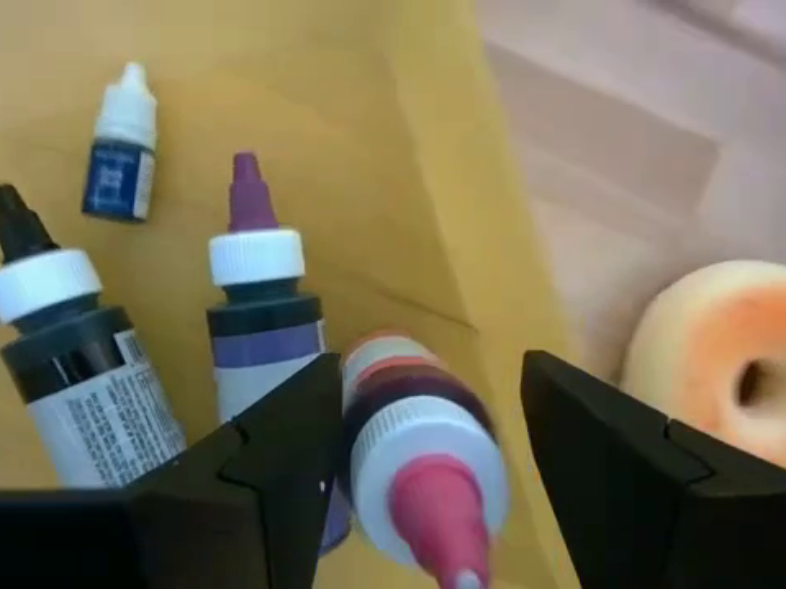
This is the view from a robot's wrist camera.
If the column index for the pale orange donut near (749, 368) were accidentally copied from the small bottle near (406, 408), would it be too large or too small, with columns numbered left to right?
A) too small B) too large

A

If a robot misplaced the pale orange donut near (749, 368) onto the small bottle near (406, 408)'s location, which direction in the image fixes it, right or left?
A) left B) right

B

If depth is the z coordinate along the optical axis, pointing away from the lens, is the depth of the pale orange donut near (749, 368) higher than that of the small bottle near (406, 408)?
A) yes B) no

A

